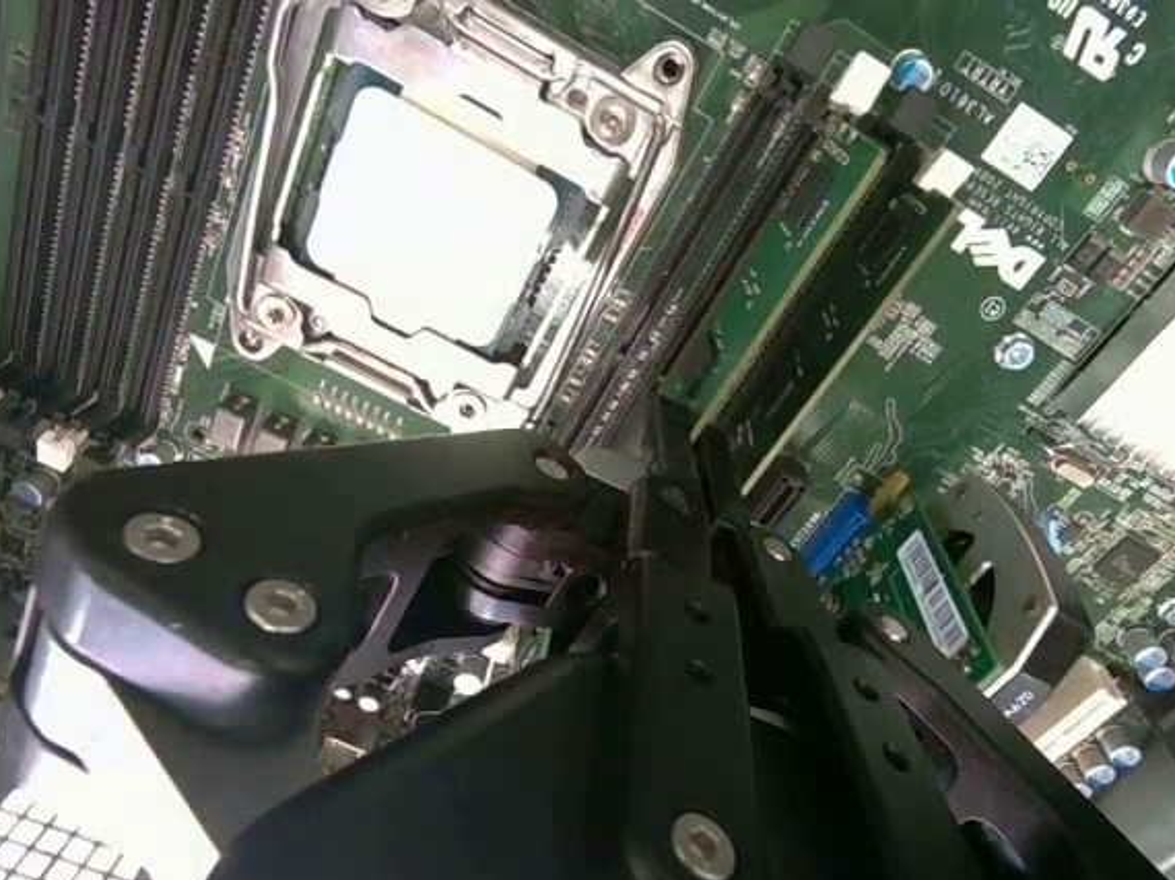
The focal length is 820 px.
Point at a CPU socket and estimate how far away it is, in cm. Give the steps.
Location: (460, 176)
Edges: (252, 170), (630, 248)
Size in pixels = √((630 − 252)² + (248 − 170)²) = 386 px
True size ≈ 7.8 cm
Depth = focal length × true size ÷ size in pixels = 820 × 7.8 ÷ 386 = 16.6 cm
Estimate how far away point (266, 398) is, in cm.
19.5
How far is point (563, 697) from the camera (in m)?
0.08
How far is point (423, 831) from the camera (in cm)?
6.4
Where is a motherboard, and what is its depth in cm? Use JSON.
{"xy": [922, 369], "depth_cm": 18.0}
